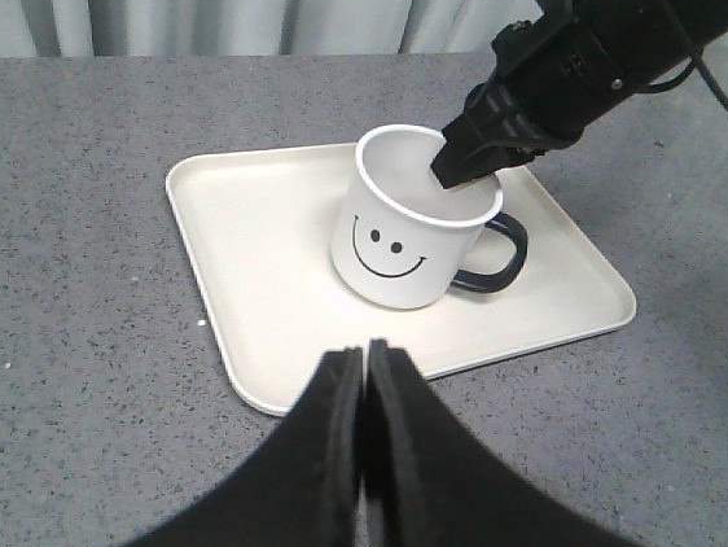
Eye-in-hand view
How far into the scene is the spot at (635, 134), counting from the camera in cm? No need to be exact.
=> About 67 cm
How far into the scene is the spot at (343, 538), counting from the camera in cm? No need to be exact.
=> About 7 cm
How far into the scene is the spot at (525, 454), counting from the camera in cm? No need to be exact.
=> About 37 cm
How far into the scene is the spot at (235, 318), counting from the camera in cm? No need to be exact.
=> About 38 cm
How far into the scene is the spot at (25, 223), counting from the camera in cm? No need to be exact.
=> About 40 cm
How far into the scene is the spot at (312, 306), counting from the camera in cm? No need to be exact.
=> About 40 cm
